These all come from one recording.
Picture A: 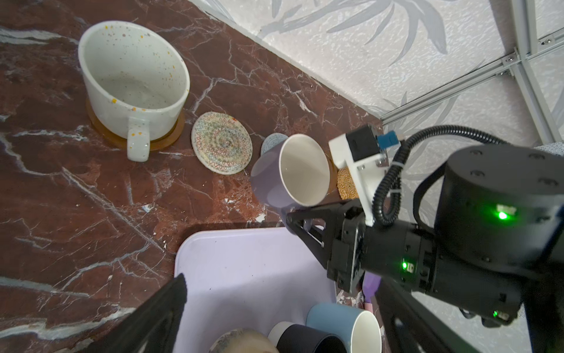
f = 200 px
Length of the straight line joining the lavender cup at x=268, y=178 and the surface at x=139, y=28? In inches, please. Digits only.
7.8

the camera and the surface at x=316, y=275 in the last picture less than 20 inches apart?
yes

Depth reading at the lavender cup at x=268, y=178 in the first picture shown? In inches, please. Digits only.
9.7

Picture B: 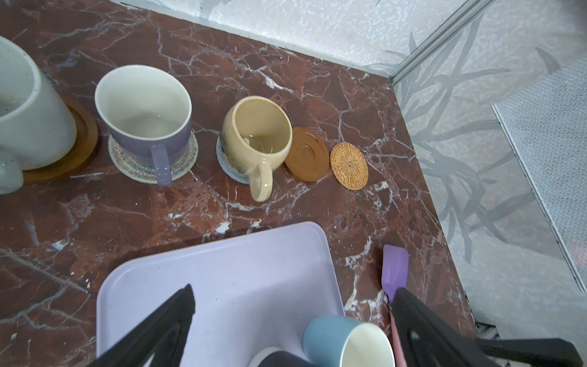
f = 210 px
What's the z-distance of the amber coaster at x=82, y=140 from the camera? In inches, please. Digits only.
10.0

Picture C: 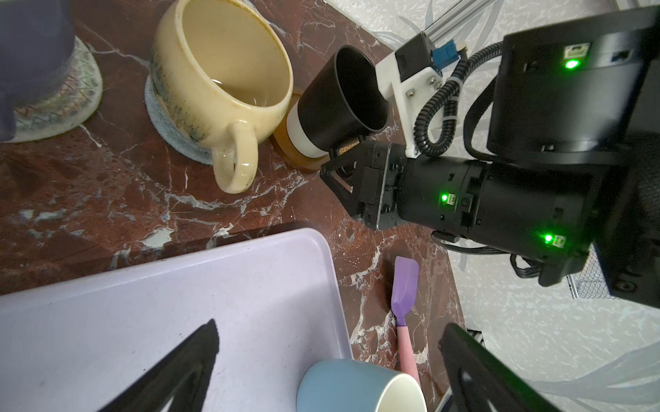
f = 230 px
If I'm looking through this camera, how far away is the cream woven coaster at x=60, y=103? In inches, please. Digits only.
6.4

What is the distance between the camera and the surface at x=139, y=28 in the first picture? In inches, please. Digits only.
8.0

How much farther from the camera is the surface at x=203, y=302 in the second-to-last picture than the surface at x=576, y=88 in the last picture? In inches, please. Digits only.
6.5

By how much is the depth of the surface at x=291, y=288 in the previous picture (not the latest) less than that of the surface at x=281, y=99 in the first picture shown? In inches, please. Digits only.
5.4

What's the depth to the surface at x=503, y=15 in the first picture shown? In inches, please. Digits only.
18.4

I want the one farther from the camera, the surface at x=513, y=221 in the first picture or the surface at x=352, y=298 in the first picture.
surface at x=352, y=298 in the first picture

